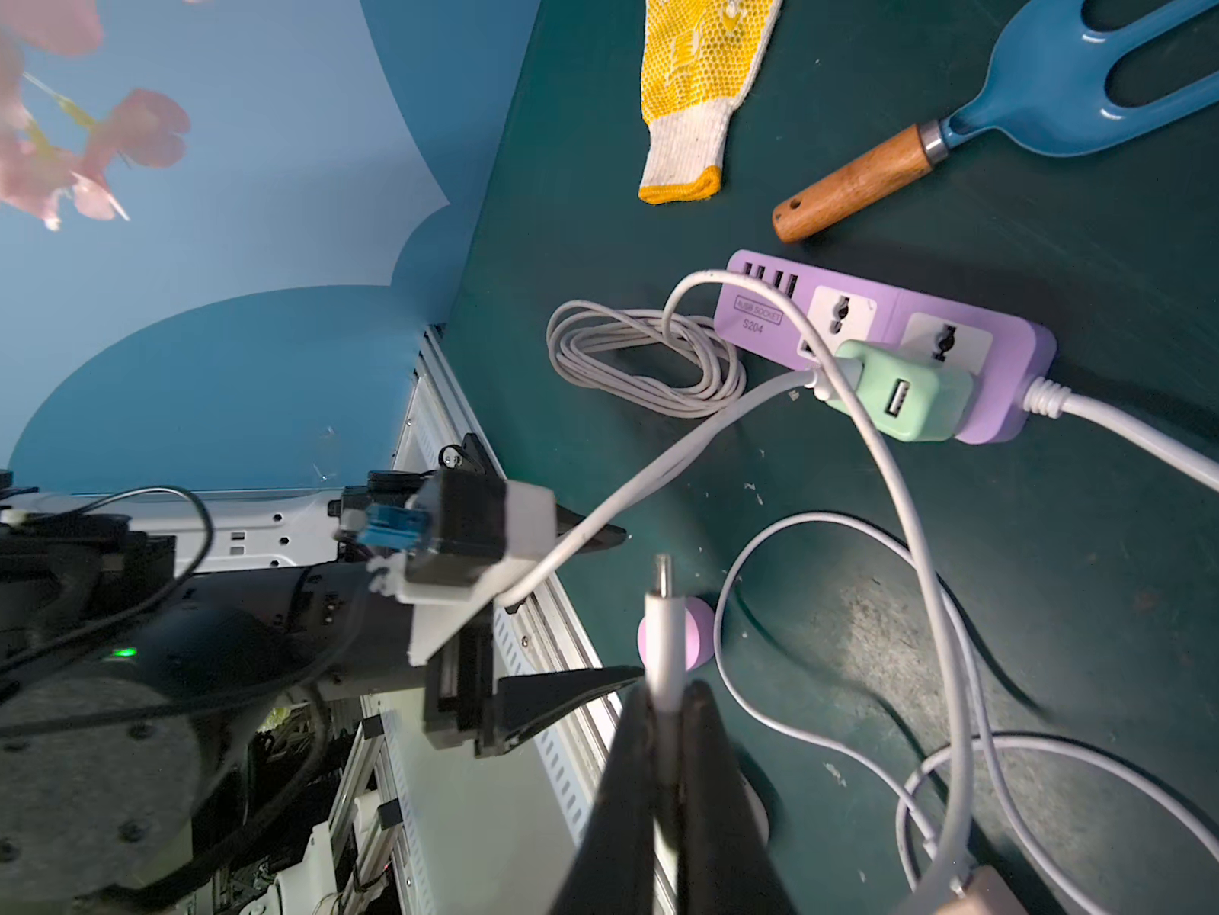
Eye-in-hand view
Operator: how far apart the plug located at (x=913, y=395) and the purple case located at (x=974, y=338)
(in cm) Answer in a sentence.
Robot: The purple case located at (x=974, y=338) lies at a distance from the plug located at (x=913, y=395) of about 4.4 cm.
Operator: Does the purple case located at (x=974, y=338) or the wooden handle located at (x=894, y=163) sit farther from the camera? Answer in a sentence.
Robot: Ranking the purple case located at (x=974, y=338) and the wooden handle located at (x=894, y=163) by depth, the farther comes out as the wooden handle.
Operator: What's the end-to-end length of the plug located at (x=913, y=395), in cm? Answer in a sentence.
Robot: At full length, the plug located at (x=913, y=395) measures close to 4.1 cm.
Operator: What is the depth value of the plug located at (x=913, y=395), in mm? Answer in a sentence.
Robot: Along the camera's viewing axis, the plug located at (x=913, y=395) is 182 mm out.
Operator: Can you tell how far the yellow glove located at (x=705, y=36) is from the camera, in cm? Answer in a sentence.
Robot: The distance from the camera to the yellow glove located at (x=705, y=36) is 35.1 cm.
